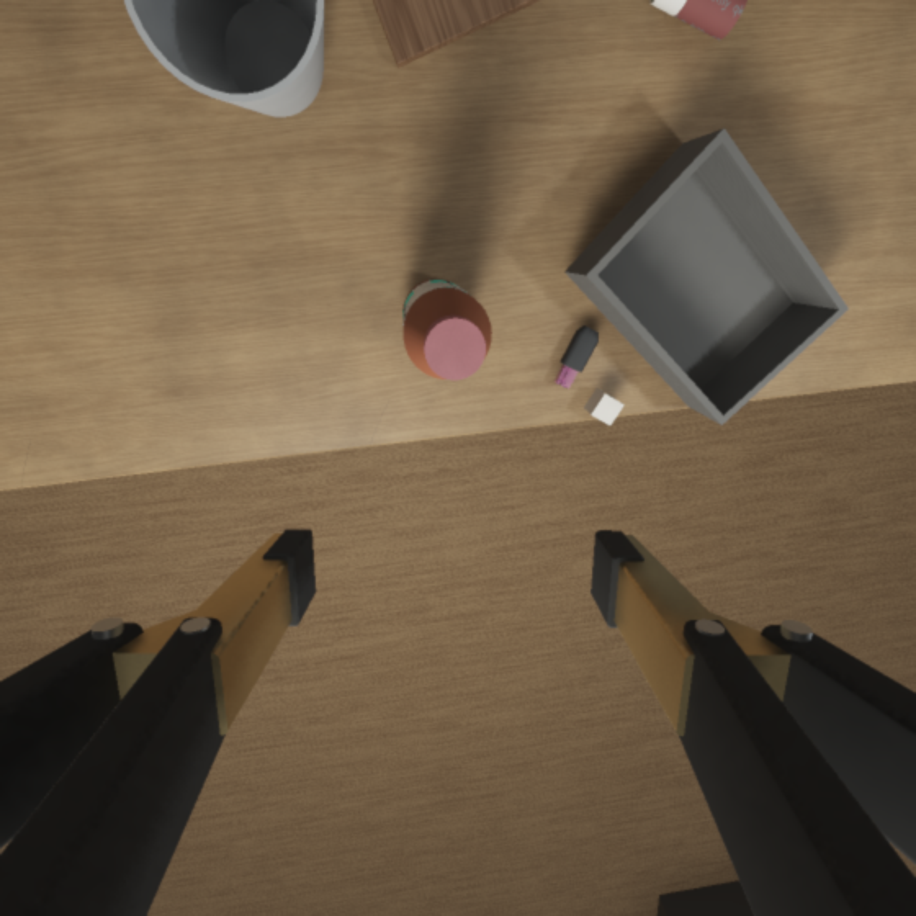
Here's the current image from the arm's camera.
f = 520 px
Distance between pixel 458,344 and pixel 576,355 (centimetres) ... 16.7 centimetres
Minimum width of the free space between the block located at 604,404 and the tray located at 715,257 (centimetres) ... 3.7 centimetres
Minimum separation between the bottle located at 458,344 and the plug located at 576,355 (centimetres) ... 7.6 centimetres
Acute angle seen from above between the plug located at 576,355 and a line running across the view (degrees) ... 65 degrees
